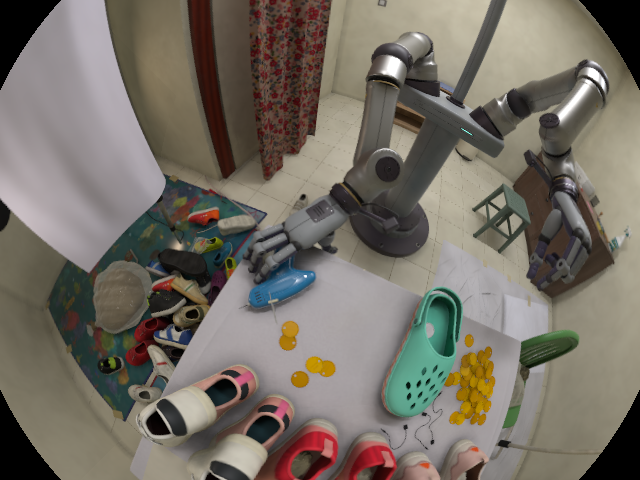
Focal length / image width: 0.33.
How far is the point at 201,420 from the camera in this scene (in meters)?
0.158

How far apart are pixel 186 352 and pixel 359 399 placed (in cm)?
30.3

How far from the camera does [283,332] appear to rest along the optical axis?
0.323 m

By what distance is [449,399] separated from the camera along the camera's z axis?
0.902 ft

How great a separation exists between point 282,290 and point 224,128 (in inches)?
45.20

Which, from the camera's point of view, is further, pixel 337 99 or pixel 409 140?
pixel 337 99

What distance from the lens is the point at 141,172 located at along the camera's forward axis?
50.6cm

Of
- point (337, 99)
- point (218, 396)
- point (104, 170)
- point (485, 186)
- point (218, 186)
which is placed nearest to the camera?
point (218, 396)

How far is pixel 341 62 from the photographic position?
6.084 ft

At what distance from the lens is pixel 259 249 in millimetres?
327

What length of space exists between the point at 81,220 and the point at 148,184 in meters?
0.277

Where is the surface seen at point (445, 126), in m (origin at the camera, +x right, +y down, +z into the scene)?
(0.445, -0.402, 0.588)

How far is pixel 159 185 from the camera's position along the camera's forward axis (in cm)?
63.4

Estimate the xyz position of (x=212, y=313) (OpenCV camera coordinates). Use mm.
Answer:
(-187, 128, 324)

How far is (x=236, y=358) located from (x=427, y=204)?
152.4 centimetres

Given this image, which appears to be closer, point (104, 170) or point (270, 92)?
point (104, 170)

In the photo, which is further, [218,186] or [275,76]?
[218,186]

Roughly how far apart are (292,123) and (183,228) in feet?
3.149

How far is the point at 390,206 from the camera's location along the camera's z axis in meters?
1.119

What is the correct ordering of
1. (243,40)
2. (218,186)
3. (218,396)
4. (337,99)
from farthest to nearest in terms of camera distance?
(337,99)
(218,186)
(243,40)
(218,396)

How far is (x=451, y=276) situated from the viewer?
113.6 centimetres

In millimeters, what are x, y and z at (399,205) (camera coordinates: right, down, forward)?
(421, -183, 1064)

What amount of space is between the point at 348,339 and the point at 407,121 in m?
2.416
